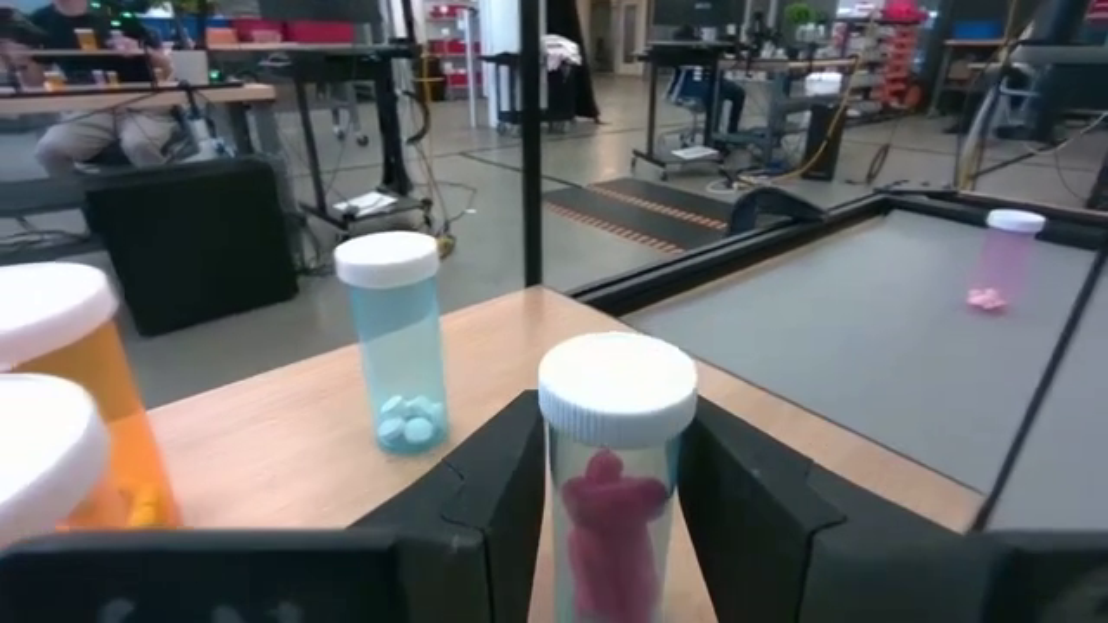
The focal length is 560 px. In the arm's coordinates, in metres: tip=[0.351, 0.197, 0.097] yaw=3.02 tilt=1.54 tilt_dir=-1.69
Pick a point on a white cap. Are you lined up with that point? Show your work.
White cap: at (617, 378)
Where the gripper would land if it went straight down: (610, 414)
Error right in the image ≈ -0.001 m
Error up in the image ≈ -0.010 m, after correcting for the viewing angle (in raw pixels, the point is above the landing spot)
Image right, in the arm's axes = (cos(yaw), sin(yaw)) = (cos(3.02), sin(3.02)) = (-0.993, 0.121)
Image up, in the arm's axes = (-sin(yaw), cos(yaw)) = (-0.121, -0.993)
Move = error right × image right + error up × image up = -0.001 × (-0.993, 0.121) + (-0.010) × (-0.121, -0.993) = (0.002, 0.010) m
Goal = tip + move = (0.351, 0.197) + (0.002, 0.010) = (0.353, 0.207) m
Distance to move = √(0.002² + 0.010²) = 0.010 m
Lined up (within 0.02 m)? 0.010 < 0.02, so yes
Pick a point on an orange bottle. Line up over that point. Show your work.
Orange bottle: at (59, 336)
Where the gripper would land if it went straight down: (610, 414)
Error right in the image ≈ -0.105 m
Error up in the image ≈ 0.000 m
Image right, in the arm's axes = (cos(yaw), sin(yaw)) = (cos(3.02), sin(3.02)) = (-0.993, 0.121)
Image up, in the arm's axes = (-sin(yaw), cos(yaw)) = (-0.121, -0.993)
Move = error right × image right + error up × image up = -0.105 × (-0.993, 0.121) + 0.000 × (-0.121, -0.993) = (0.104, -0.013) m
Goal = tip + move = (0.351, 0.197) + (0.104, -0.013) = (0.455, 0.184) m
Distance to move = √(0.104² + (-0.013)²) = 0.105 m
Lined up before the move (within 0.02 m)? 0.105 ≥ 0.02, so no
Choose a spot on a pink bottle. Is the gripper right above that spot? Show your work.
Pink bottle: at (1013, 224)
Where the gripper would land if it went straight down: (610, 414)
Error right in the image ≈ 0.265 m
Error up in the image ≈ 0.239 m
Image right, in the arm's axes = (cos(yaw), sin(yaw)) = (cos(3.02), sin(3.02)) = (-0.993, 0.121)
Image up, in the arm's axes = (-sin(yaw), cos(yaw)) = (-0.121, -0.993)
Move = error right × image right + error up × image up = 0.265 × (-0.993, 0.121) + 0.239 × (-0.121, -0.993) = (-0.292, -0.205) m
Goal = tip + move = (0.351, 0.197) + (-0.292, -0.205) = (0.059, -0.008) m
Distance to move = √((-0.292)² + (-0.205)²) = 0.357 m
Lined up (within 0.02 m)? 0.357 ≥ 0.02, so no
